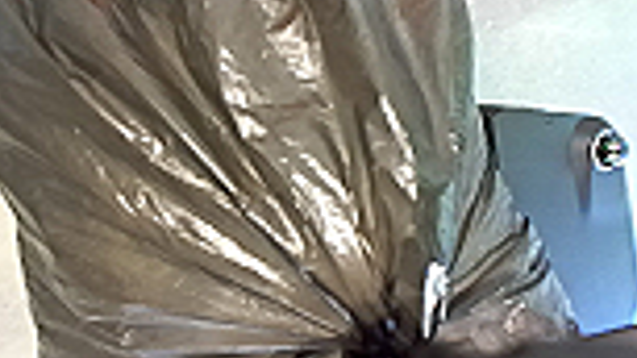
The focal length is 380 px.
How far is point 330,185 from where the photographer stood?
126mm

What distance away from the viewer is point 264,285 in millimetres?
126

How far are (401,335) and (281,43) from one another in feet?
0.35

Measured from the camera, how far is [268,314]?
126 mm

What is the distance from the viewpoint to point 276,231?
4.94 inches

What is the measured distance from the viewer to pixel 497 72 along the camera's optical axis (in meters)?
0.85

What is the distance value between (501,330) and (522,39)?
2.973ft

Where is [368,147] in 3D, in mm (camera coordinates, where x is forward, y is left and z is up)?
(127, -17, 11)

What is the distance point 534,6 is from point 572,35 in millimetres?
134

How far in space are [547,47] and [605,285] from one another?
618 millimetres

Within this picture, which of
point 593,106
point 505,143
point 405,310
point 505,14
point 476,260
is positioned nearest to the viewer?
point 405,310

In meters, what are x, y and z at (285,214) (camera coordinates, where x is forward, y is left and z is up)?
(0.126, 0.011, -0.012)

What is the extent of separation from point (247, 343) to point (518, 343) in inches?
4.20

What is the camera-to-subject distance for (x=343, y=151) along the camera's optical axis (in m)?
0.13

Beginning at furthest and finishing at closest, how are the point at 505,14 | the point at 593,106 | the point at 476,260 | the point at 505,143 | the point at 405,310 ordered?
the point at 593,106
the point at 505,14
the point at 505,143
the point at 476,260
the point at 405,310

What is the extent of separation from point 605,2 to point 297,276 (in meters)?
1.21

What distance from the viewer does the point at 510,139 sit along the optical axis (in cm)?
47.1

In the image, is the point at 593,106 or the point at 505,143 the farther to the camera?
the point at 593,106

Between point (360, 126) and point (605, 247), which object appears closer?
point (360, 126)

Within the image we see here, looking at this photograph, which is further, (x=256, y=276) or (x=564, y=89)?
(x=564, y=89)

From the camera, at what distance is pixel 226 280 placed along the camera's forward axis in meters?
0.13

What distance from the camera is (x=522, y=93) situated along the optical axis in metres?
0.88

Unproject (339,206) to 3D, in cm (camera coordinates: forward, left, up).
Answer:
(12.6, -0.7, -0.9)
